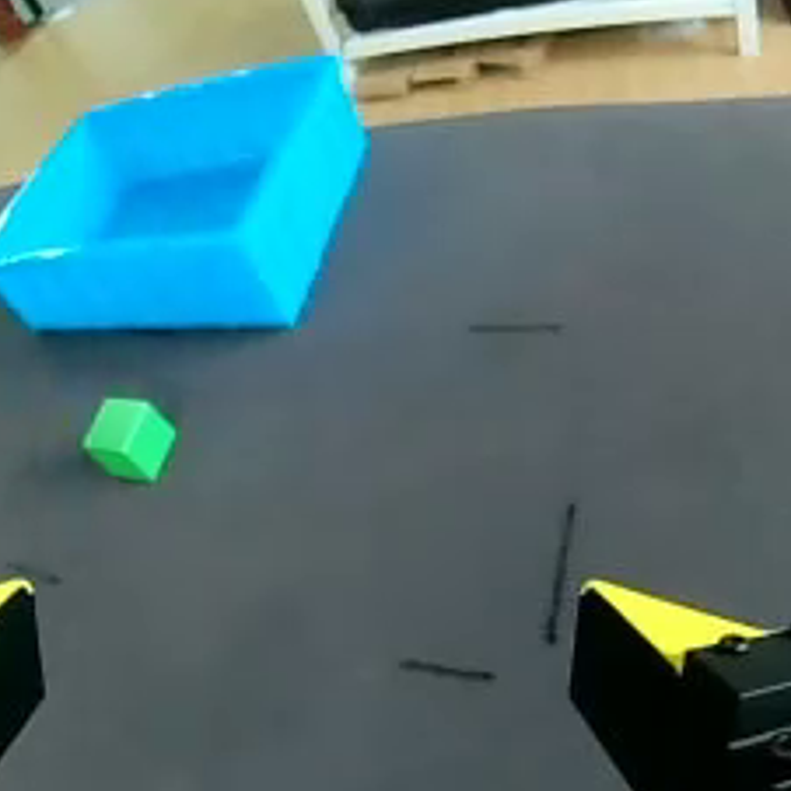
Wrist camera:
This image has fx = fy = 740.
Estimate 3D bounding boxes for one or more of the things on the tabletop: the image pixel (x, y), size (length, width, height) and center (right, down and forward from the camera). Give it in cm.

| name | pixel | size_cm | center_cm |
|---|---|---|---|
| green cube | [131, 439] | [3.6, 3.6, 2.7] | [-13.2, 2.7, 36.3] |

